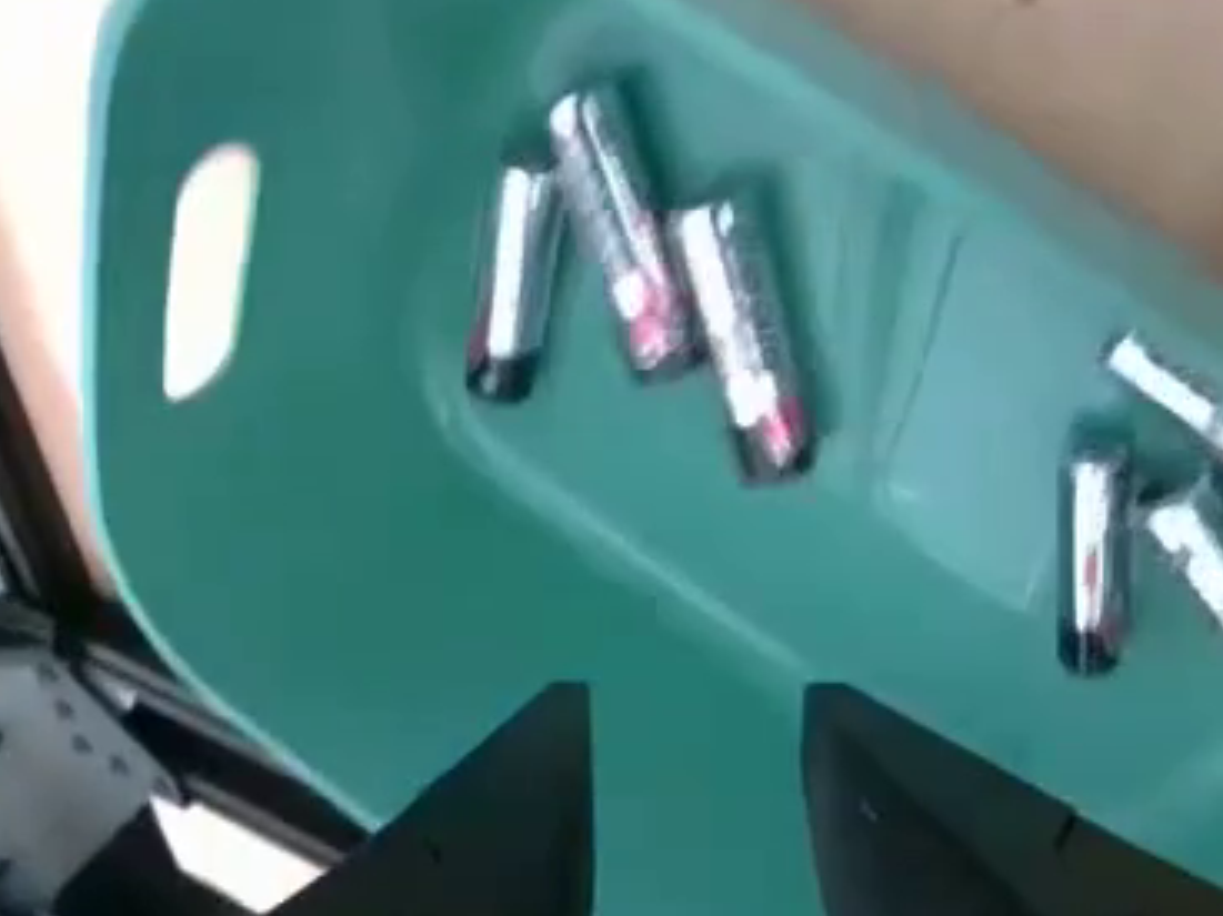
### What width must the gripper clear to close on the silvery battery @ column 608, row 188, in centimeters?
I'd say 1.4 centimeters.

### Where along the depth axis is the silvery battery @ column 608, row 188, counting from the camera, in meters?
Maybe 0.177 meters.

